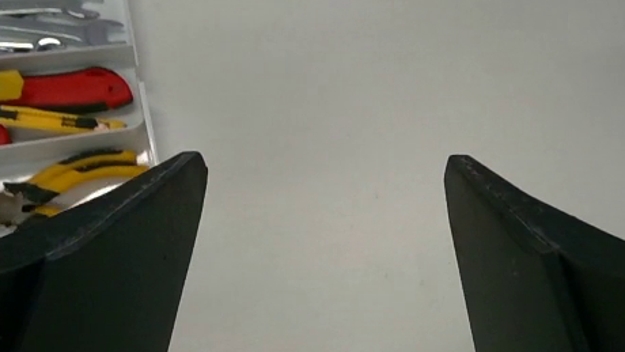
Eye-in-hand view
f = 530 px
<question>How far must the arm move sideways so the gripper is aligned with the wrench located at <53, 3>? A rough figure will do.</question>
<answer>About 26 centimetres to the left, I think.</answer>
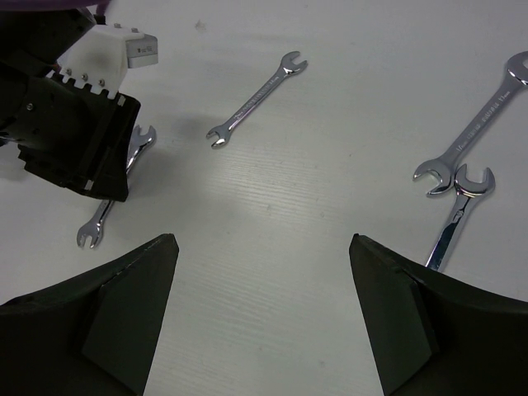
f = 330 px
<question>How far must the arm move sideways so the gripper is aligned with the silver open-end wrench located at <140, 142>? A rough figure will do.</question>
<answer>About 14 centimetres to the left, I think.</answer>
